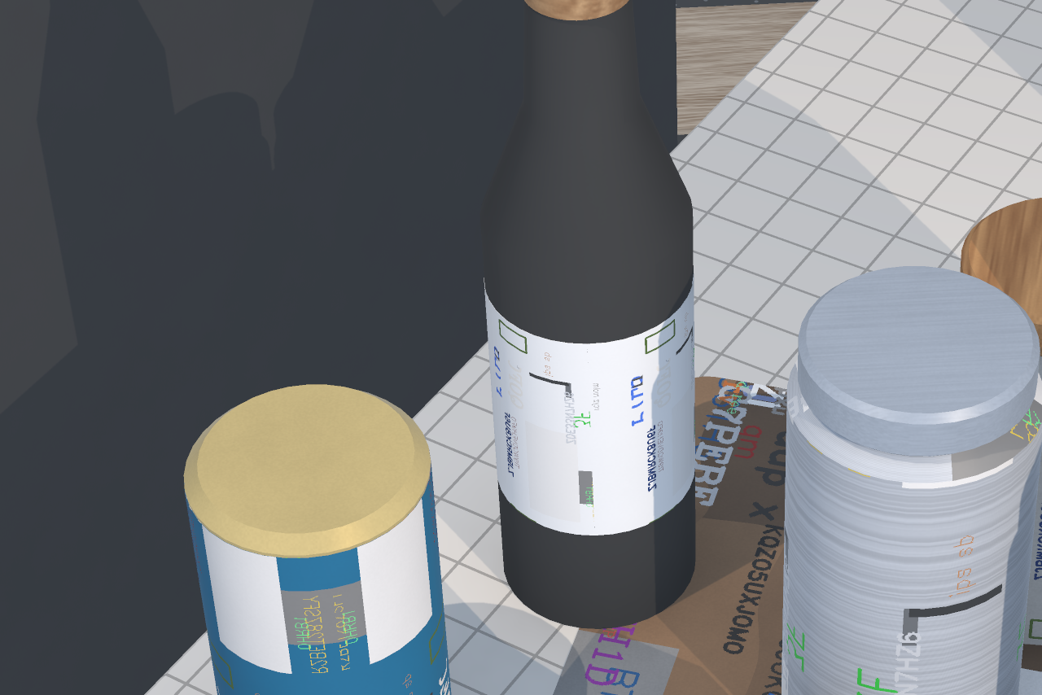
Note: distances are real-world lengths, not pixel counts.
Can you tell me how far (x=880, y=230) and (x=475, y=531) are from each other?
20.1cm

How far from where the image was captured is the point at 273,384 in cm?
137.3

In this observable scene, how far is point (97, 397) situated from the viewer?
1255 millimetres

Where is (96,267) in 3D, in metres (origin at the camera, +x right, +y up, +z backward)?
(-0.171, 0.032, -1.222)

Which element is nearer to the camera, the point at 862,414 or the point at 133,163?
the point at 862,414

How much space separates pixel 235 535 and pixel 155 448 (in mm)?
525

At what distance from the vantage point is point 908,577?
2.632ft

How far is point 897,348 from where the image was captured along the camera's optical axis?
0.789 m

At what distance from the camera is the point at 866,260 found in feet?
3.436

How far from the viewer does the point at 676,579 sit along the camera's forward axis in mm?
923

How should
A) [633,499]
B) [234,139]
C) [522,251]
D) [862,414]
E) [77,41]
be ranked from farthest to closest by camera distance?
[234,139]
[77,41]
[633,499]
[522,251]
[862,414]

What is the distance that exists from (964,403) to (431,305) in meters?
0.723

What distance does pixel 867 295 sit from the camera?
806 millimetres

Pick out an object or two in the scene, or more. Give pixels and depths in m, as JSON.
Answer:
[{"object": "jar", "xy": [910, 487], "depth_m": 0.781}]

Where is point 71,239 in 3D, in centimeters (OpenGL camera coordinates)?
(-17.8, 4.3, -120.1)

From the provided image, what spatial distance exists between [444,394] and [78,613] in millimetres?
350

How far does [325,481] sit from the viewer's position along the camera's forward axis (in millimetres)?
798

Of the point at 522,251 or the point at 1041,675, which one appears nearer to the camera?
the point at 522,251
